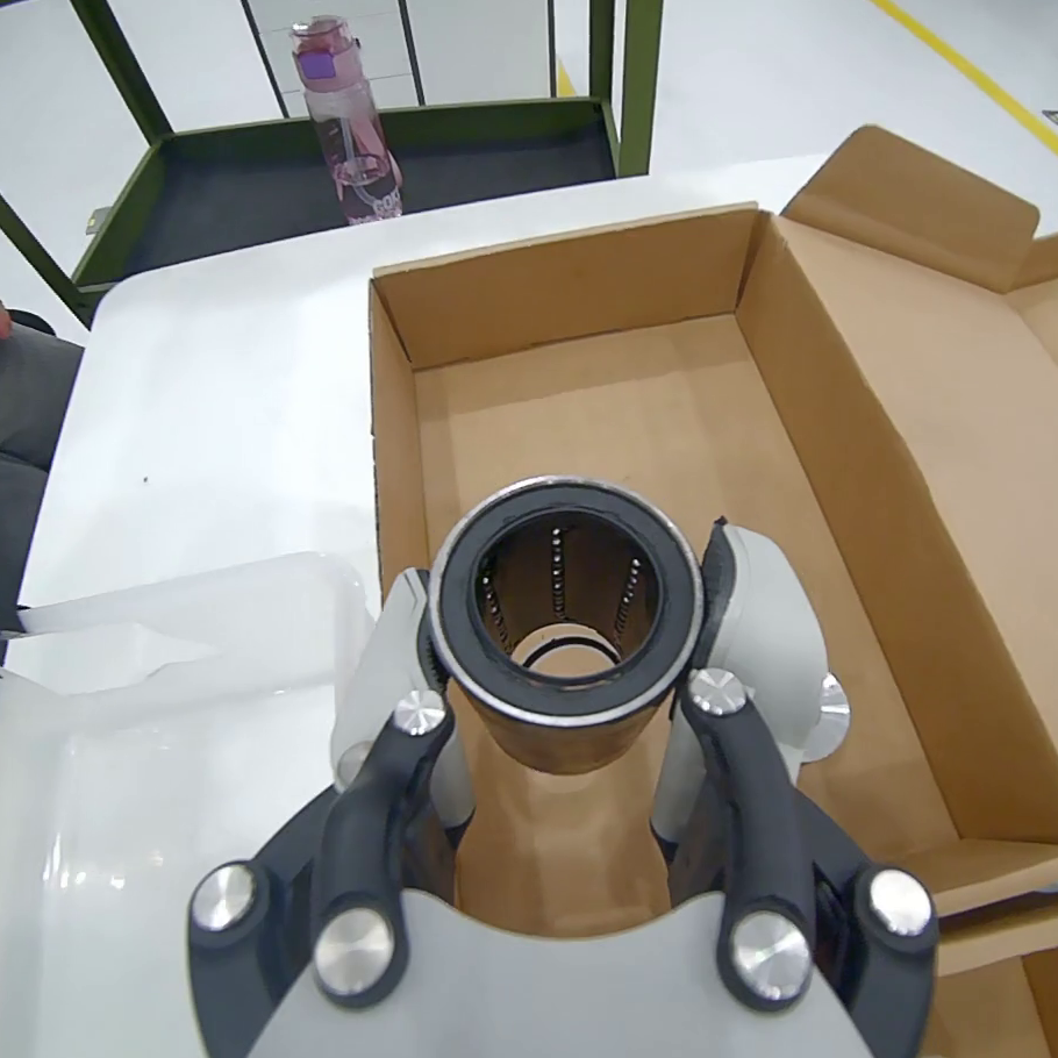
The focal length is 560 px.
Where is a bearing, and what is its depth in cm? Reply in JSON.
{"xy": [572, 723], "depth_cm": 9.7}
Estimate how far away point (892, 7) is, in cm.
196.4
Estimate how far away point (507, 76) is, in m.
1.473
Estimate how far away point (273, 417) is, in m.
0.339
